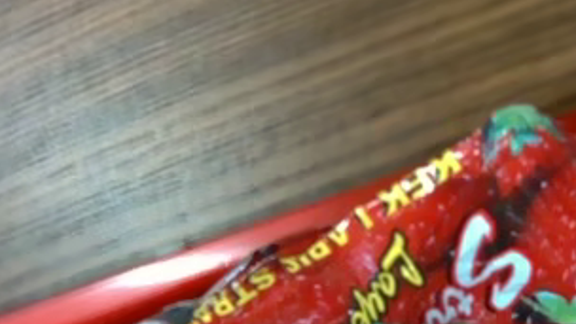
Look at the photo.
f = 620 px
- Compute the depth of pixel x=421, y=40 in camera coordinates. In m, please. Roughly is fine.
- 0.10 metres
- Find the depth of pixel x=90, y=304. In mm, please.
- 97 millimetres
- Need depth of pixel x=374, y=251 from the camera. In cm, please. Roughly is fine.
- 8 centimetres
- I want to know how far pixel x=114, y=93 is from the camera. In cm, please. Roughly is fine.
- 11 centimetres
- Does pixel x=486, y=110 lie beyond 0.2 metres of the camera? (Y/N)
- N
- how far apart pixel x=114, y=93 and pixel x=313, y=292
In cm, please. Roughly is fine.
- 5 centimetres
